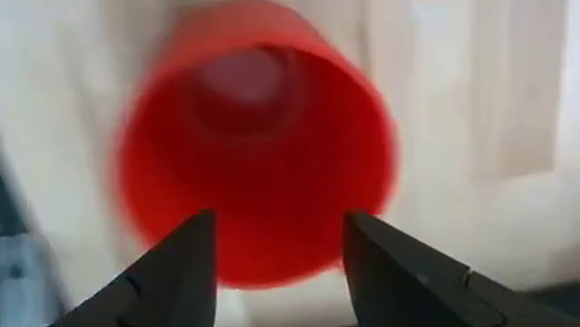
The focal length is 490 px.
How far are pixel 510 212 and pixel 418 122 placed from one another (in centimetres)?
8.1

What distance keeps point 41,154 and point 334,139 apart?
140 mm

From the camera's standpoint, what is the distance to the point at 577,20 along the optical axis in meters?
0.236

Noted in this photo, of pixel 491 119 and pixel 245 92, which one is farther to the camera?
pixel 491 119

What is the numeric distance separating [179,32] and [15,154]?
10.4cm

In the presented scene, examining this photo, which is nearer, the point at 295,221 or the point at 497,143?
the point at 295,221

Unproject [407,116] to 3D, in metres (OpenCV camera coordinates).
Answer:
(0.057, -0.023, 0.247)

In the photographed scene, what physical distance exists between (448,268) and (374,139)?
0.265 ft

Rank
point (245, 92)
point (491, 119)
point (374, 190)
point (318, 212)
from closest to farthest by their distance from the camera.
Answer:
point (374, 190) → point (318, 212) → point (245, 92) → point (491, 119)

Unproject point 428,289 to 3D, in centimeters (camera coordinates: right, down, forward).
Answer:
(2.0, 1.8, 7.4)

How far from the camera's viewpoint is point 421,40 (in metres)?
0.230

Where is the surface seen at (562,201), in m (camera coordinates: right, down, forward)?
(0.148, 0.020, 0.283)

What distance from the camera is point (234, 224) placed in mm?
192

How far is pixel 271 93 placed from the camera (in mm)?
228

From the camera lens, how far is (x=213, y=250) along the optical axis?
0.291 feet

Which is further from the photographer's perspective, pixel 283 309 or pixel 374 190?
pixel 283 309

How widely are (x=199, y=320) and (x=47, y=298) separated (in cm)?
21.2

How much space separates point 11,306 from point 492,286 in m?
0.241

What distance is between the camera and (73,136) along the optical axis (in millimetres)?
226

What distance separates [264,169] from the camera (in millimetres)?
226

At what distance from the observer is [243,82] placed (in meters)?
0.224

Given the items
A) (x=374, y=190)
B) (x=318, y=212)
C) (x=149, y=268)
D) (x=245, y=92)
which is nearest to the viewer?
(x=149, y=268)

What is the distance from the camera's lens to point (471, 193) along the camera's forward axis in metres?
0.273
